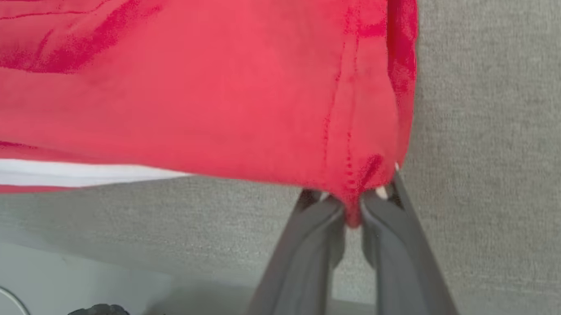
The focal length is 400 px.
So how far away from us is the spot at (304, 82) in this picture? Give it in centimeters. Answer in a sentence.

The spot at (304, 82) sits about 17.4 cm away.

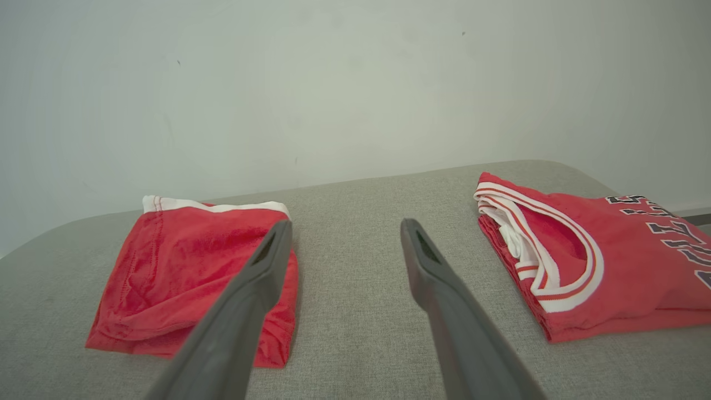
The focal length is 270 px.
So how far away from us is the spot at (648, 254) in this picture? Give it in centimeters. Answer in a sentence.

The spot at (648, 254) sits about 21.5 cm away.

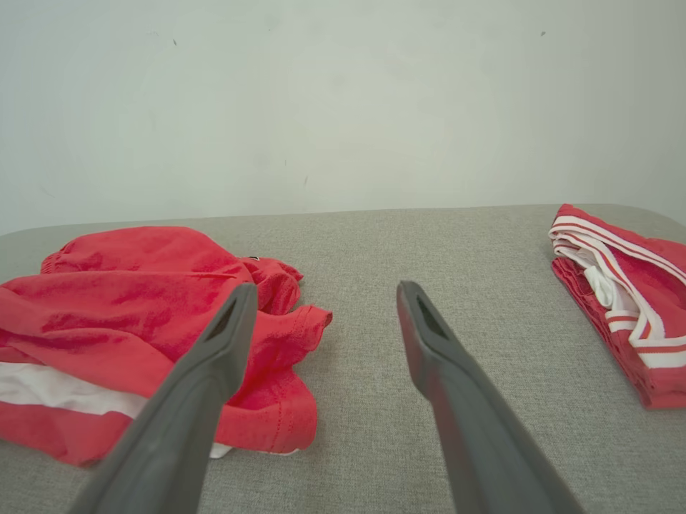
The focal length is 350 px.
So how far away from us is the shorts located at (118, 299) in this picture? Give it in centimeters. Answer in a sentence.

The shorts located at (118, 299) sits about 24.5 cm away.

